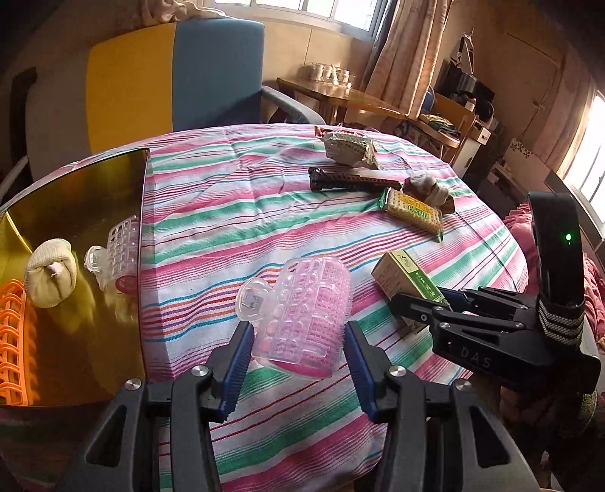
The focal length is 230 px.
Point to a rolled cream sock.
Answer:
[51,276]

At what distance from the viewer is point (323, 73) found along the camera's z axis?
1.01m

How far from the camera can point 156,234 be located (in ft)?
0.67

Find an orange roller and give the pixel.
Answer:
(14, 340)

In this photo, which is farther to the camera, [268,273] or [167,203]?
[167,203]

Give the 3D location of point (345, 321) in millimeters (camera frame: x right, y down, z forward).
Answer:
(26, 31, 123)

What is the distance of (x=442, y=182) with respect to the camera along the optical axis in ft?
1.42

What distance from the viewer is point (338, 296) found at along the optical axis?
0.413 ft

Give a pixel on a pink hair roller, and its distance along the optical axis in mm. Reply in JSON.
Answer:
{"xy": [302, 314], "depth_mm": 114}

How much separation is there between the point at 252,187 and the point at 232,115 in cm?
75.4

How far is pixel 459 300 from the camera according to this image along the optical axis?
161mm

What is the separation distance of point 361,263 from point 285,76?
1.31 metres

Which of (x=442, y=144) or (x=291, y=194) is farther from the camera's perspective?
(x=442, y=144)

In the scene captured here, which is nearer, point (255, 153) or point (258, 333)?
point (258, 333)

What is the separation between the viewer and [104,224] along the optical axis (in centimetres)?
19.6

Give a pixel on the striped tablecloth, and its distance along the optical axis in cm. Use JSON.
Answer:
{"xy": [227, 212], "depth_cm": 24.2}

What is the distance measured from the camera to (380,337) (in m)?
0.17

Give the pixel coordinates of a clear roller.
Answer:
[121,242]

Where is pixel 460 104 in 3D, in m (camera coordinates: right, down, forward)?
(1.423, -1.394, 1.280)

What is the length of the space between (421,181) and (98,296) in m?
0.43

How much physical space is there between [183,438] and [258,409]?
9.5 cm

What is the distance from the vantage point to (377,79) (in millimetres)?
1070
